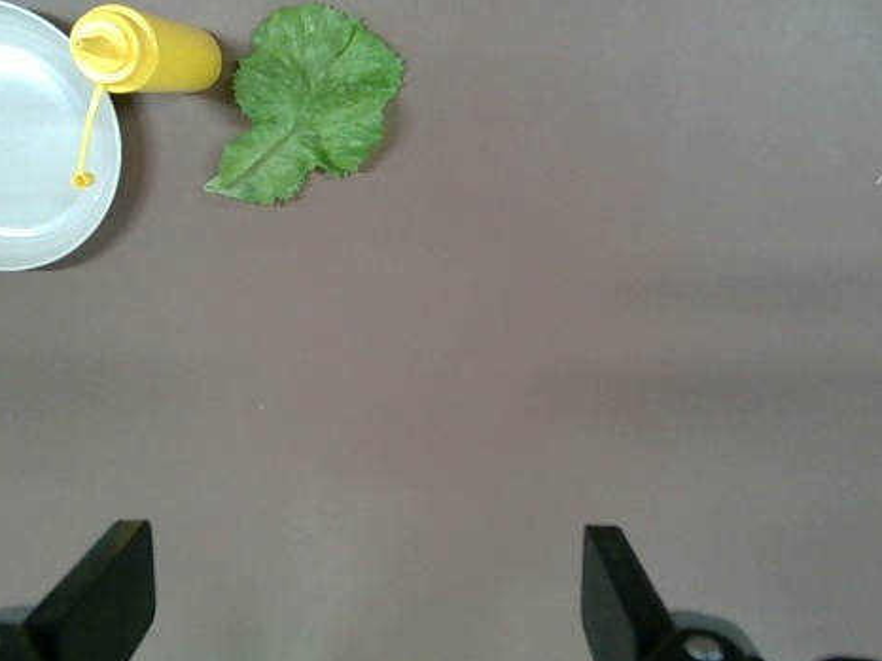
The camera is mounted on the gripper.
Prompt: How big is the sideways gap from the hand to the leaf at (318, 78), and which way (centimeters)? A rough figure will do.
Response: 6cm to the left

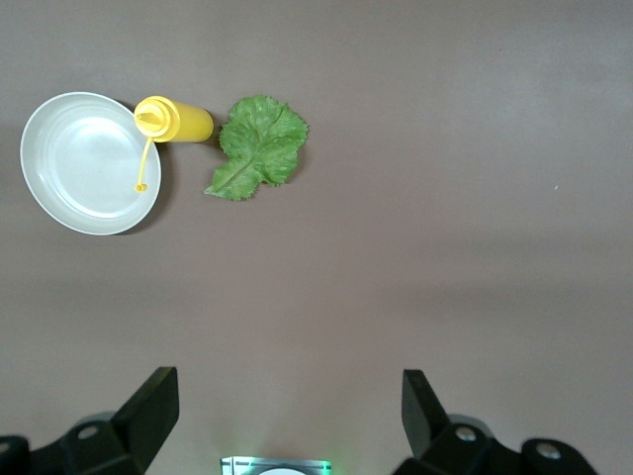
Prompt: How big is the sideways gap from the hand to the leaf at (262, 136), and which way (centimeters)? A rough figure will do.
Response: 6cm to the left

